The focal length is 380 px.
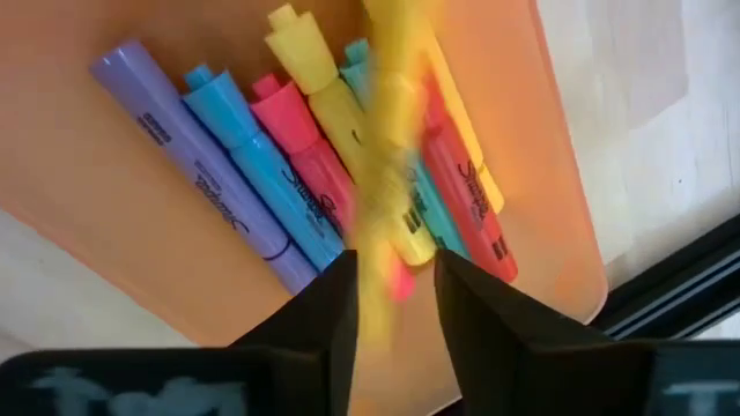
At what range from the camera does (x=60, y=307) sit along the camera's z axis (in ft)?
0.570

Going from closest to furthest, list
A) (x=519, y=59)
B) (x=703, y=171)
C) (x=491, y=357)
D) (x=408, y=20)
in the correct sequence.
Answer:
(x=491, y=357) < (x=408, y=20) < (x=519, y=59) < (x=703, y=171)

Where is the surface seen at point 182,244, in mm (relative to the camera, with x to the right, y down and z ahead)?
(-85, 16, 171)

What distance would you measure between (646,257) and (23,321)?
35.5 cm

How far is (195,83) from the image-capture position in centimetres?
12.6

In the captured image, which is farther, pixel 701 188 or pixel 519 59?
pixel 701 188

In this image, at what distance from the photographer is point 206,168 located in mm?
139

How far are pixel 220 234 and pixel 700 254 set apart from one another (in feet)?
0.981

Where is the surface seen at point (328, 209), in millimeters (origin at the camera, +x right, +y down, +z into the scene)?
(-17, 0, 160)

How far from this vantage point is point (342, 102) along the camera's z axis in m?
0.137

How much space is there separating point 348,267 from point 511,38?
0.419ft

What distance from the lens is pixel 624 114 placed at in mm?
190

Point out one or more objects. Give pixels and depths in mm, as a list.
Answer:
- blurred yellow highlighter (387,150): 132 mm

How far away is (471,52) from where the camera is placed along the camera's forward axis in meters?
0.158

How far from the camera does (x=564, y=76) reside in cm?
17.3

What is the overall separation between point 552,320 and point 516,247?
16.2 cm

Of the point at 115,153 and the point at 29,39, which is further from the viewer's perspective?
the point at 115,153

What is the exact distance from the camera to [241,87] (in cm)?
14.3
